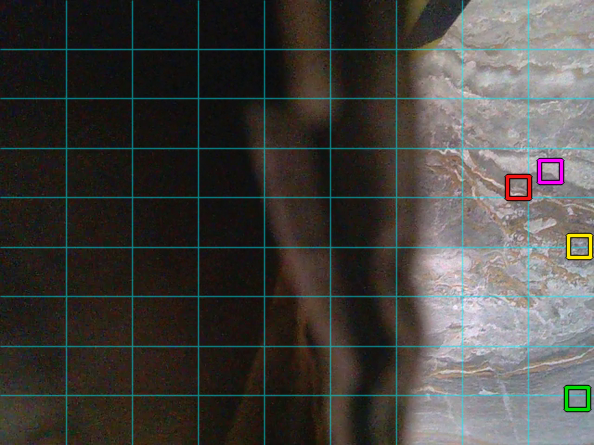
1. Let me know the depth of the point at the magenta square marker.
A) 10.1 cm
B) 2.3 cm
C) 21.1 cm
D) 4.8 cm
C
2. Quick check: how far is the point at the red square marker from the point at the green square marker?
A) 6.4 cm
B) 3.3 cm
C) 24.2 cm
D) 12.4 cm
D
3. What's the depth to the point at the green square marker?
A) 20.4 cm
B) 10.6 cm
A
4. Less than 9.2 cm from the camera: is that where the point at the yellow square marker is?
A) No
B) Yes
A
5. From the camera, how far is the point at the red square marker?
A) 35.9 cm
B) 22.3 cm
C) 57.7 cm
B
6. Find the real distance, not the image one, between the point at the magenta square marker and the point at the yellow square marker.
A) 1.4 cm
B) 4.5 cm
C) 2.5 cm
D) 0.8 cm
B
